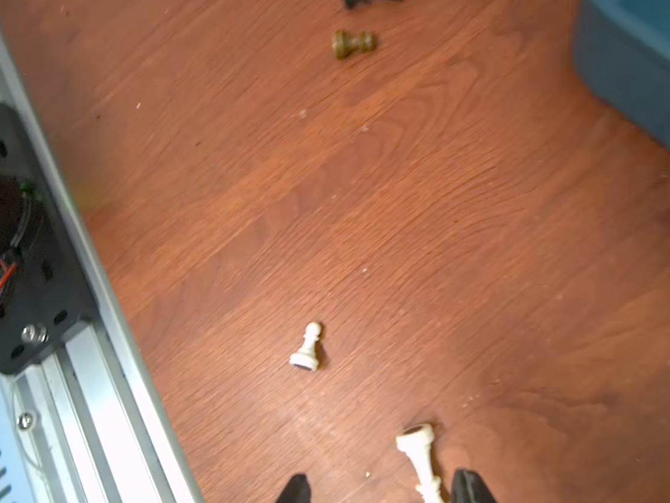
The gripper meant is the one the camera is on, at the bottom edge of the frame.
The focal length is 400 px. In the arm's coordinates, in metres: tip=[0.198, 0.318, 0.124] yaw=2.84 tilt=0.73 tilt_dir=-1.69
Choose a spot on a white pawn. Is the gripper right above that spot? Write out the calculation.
White pawn: at (305, 346)
Going straight down, the gripper lands at: (426, 440)
Gap right in the picture ~ -0.069 m
Gap up in the picture ~ 0.043 m
Picture right, in the arm's axes = (cos(yaw), sin(yaw)) = (cos(2.84), sin(2.84)) = (-0.955, 0.297)
Picture up, in the arm's axes = (-sin(yaw), cos(yaw)) = (-0.297, -0.955)
Move = gap right * picture right + gap up * picture up = -0.069 * (-0.955, 0.297) + 0.043 * (-0.297, -0.955) = (0.053, -0.062) m
Goal = tip + move = (0.198, 0.318) + (0.053, -0.062) = (0.251, 0.256) m
Distance to move = sqrt(0.053**2 + (-0.062)**2) = 0.082 m
Lined up (within 0.02 m)? 0.082 >= 0.02, so no
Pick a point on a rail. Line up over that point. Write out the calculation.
Rail: at (94, 446)
Going straight down, the gripper lands at: (426, 440)
Gap right in the picture ~ -0.202 m
Gap up in the picture ~ -0.011 m
Picture right, in the arm's axes = (cos(yaw), sin(yaw)) = (cos(2.84), sin(2.84)) = (-0.955, 0.297)
Picture up, in the arm's axes = (-sin(yaw), cos(yaw)) = (-0.297, -0.955)
Move = gap right * picture right + gap up * picture up = -0.202 * (-0.955, 0.297) + (-0.011) * (-0.297, -0.955) = (0.196, -0.049) m
Goal = tip + move = (0.198, 0.318) + (0.196, -0.049) = (0.394, 0.269) m
Distance to move = sqrt(0.196**2 + (-0.049)**2) = 0.202 m
Lined up before the move (within 0.02 m)? 0.202 >= 0.02, so no
